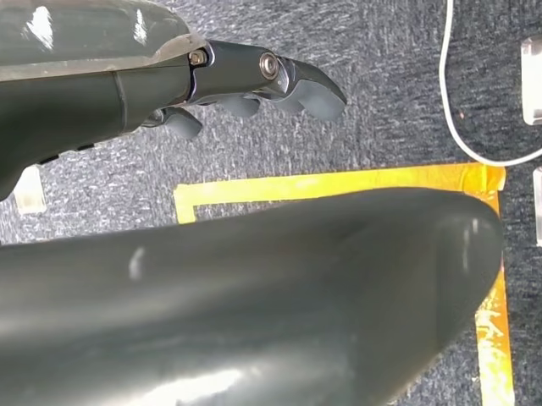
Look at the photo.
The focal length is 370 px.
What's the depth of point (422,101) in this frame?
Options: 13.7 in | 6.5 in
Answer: 13.7 in
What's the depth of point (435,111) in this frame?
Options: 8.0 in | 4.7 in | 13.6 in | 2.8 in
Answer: 13.6 in
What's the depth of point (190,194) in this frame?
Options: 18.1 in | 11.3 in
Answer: 18.1 in
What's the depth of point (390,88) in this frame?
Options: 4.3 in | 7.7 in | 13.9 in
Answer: 13.9 in
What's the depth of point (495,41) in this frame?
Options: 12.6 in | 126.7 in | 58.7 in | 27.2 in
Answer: 12.6 in
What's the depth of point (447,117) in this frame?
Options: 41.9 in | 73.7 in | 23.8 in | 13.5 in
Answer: 13.5 in
